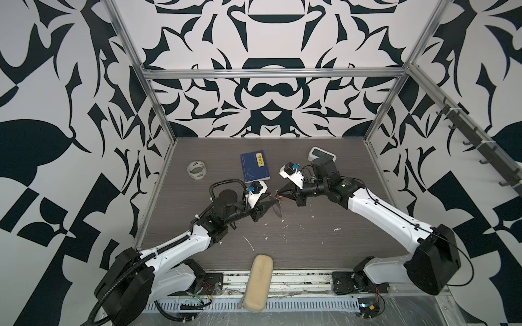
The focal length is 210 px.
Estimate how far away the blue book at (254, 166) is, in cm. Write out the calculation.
Actual span ≈ 12.6 cm
Edge pixels: (242, 168), (266, 164)
Span in pixels = √((266 − 242)² + (168 − 164)²) = 24 px
Depth = focal length × actual span ÷ span in pixels = 210 × 12.6 ÷ 24 = 110.2 cm
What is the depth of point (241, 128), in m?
1.220
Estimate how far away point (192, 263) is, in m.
0.681
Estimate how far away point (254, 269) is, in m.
0.751
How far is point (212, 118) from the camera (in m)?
1.161
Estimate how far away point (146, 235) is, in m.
0.884
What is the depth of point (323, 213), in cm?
93.8
